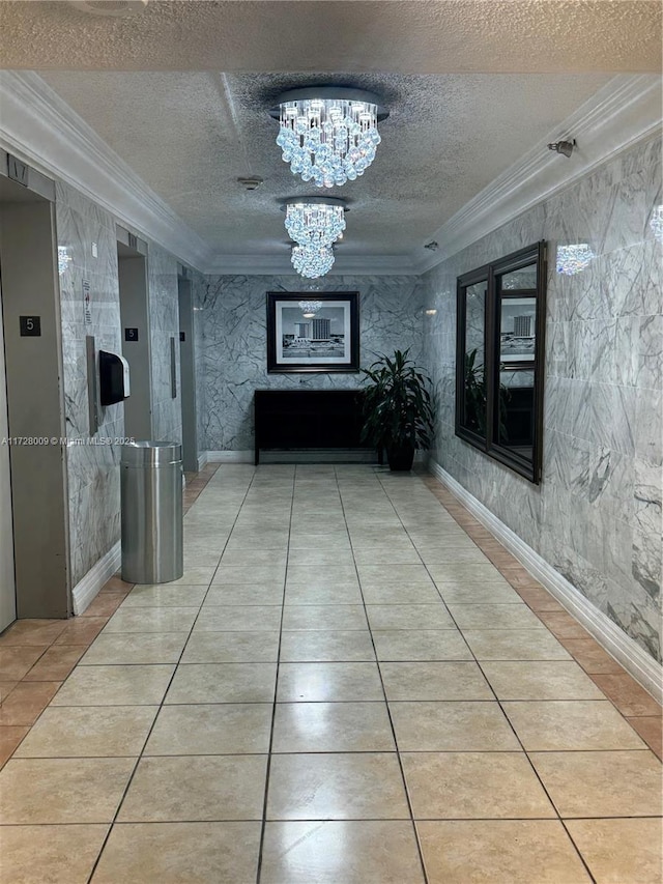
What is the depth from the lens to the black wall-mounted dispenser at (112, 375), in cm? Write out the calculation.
Edges: (105, 350), (107, 406)
True size parallel to the image plane ≈ 35.1 cm
Size in pixels = √((107 − 105)² + (406 − 350)²) = 56 px
Focal length ≈ 780 px
Distance from the camera = focal length × true size / size in pixels = 780 × 35.1 / 56 = 488.9 cm
